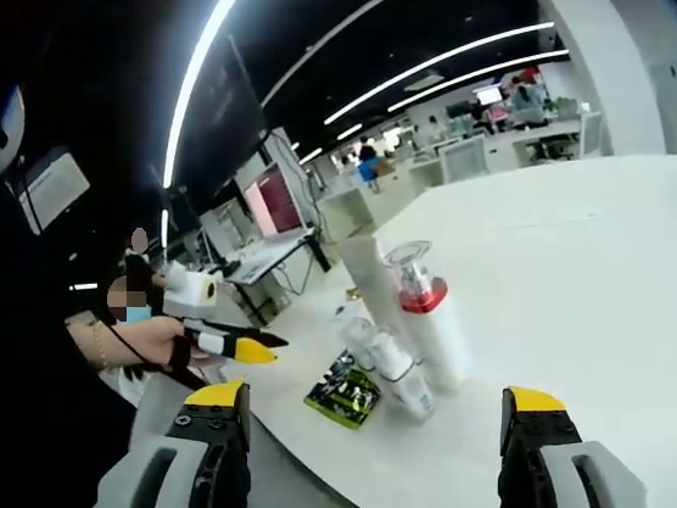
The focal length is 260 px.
Q: Find the distance between point (503, 191) and the camera. Reply in plain English.
A: The depth is 71 cm.
Q: What distance is point (447, 82) from the camera at? Reply in plain English.
A: Maybe 418 cm.
Q: Find the depth of point (380, 166). Reply in plain English.
A: Maybe 307 cm.
